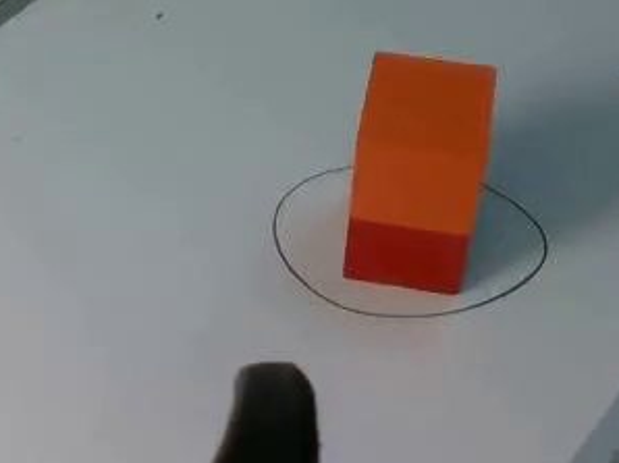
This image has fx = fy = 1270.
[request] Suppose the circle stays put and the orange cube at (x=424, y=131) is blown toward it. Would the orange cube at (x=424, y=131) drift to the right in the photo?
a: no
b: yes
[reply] a
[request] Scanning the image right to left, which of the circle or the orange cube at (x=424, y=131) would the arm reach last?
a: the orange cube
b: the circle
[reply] b
